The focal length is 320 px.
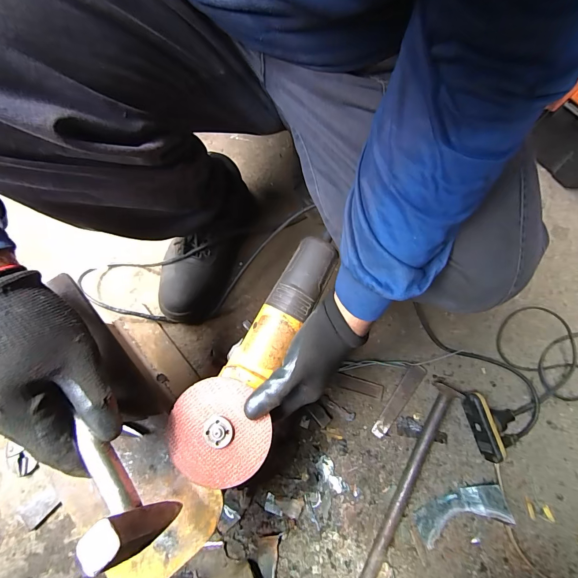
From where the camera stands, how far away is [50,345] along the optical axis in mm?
234

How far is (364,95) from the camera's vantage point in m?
0.300

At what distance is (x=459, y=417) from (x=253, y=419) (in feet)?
1.427

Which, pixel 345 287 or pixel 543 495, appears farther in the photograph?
pixel 543 495

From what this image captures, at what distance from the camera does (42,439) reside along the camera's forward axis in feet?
0.734

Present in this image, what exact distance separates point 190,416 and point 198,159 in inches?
10.67

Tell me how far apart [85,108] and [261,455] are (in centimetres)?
32.1

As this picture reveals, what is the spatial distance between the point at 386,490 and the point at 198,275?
48.6cm

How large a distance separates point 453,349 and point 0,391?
24.82 inches

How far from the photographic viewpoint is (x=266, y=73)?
1.033ft

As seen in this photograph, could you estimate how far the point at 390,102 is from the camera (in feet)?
0.839

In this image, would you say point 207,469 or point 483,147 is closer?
point 483,147

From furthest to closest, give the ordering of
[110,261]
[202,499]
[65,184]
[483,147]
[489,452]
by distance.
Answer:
[110,261] > [489,452] > [202,499] > [65,184] > [483,147]

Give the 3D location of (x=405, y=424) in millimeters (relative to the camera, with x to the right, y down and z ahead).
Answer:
(206, 239, 569)

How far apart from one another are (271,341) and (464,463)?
1.475ft

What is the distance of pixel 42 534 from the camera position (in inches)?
20.30

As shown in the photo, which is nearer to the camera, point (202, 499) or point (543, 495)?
point (202, 499)

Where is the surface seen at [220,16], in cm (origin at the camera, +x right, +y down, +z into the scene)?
(-5.2, -20.8, 24.6)

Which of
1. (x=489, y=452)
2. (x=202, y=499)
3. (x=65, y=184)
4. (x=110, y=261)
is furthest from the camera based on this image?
(x=110, y=261)

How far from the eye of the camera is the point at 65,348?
24.1 centimetres

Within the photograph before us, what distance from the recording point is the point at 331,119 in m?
0.318

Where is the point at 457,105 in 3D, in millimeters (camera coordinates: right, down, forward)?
(113, -123, 215)

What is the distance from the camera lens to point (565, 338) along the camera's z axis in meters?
0.612
